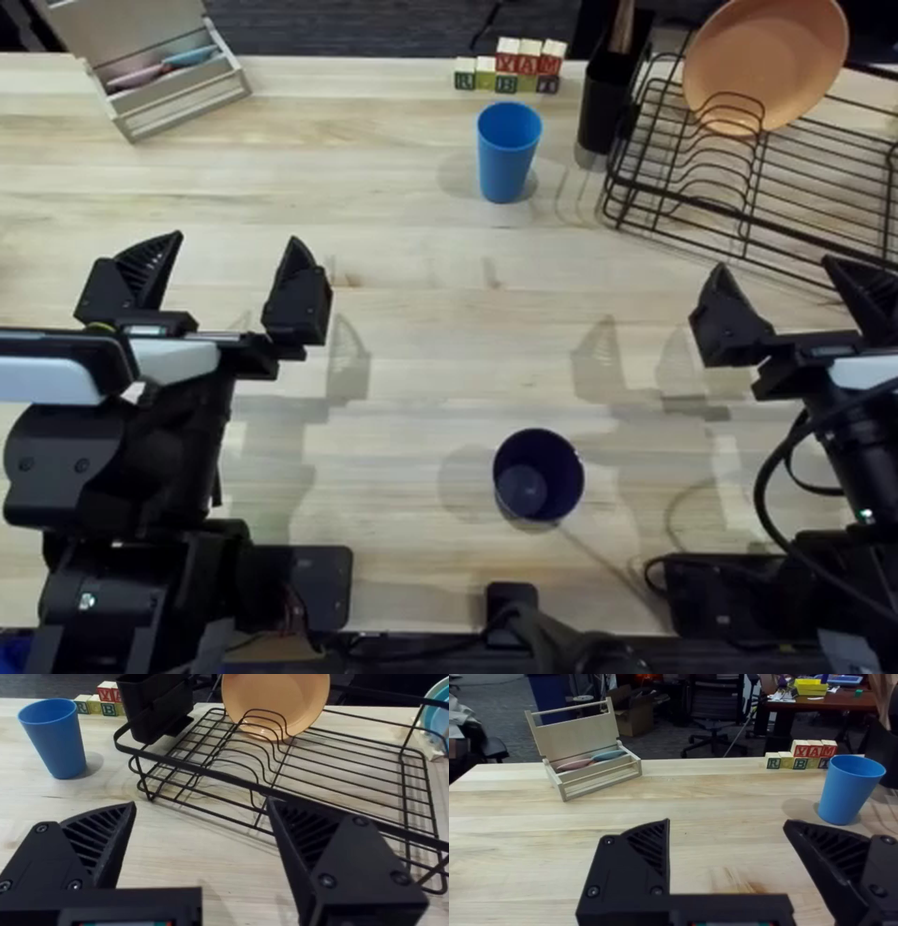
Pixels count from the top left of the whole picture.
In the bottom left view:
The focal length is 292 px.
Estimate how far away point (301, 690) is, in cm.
48.2
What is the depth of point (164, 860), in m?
0.34
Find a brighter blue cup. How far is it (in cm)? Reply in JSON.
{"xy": [56, 737], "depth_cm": 39.4}
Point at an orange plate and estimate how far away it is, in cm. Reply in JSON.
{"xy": [276, 685], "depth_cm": 49.8}
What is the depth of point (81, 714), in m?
0.61
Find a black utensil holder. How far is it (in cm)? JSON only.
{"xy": [152, 698], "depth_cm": 42.1}
